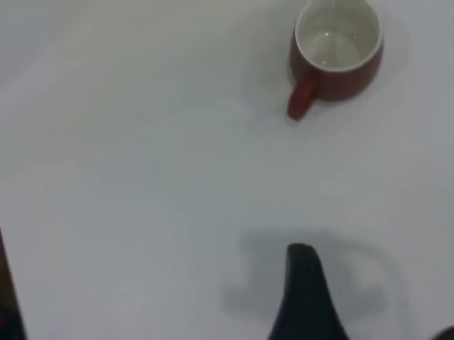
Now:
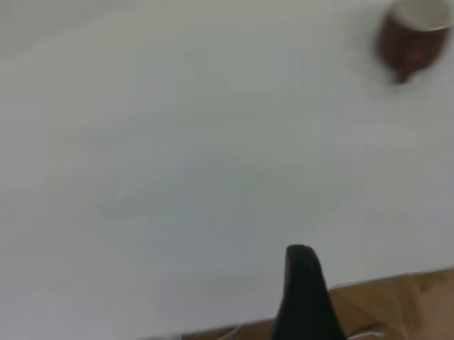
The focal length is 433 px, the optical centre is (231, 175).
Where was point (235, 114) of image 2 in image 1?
[288, 123]
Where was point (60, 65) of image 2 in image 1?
[72, 92]
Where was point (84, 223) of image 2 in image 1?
[145, 284]
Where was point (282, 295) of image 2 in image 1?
on the gripper
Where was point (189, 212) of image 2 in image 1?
[256, 258]
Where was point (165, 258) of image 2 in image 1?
[240, 315]
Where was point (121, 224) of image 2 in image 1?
[184, 280]
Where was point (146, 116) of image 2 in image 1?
[184, 143]
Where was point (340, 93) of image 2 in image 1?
[420, 72]
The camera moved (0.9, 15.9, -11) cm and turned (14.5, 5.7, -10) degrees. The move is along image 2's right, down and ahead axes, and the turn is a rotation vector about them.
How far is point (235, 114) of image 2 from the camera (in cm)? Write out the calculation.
In image 1: (288, 123)
Lens distortion: small
With the camera's turn undone = (288, 123) rotated by (-14.5, -5.7, 10) degrees = (243, 240)
Parallax in y = 240 - 114 = 126 px
Pixels from centre = 240 - 175 = 65 px
Depth = (focal length × move down - pixels from centre × move ahead) / parallax = (433 × 15.9 - 65 × (-11)) / 126 = (6884.7 - (-715)) / 126 = 7599.7 / 126 = 60.3 cm
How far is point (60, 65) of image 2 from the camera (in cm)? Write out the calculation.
In image 1: (72, 92)
Lens distortion: small
With the camera's turn undone = (72, 92) rotated by (-14.5, -5.7, 10) degrees = (34, 171)
Parallax in y = 171 - 65 = 106 px
Pixels from centre = 171 - 175 = -4 px
Depth = (focal length × move down - pixels from centre × move ahead) / parallax = (433 × 15.9 - (-4) × (-11)) / 106 = (6884.7 - 44) / 106 = 6840.7 / 106 = 64.5 cm
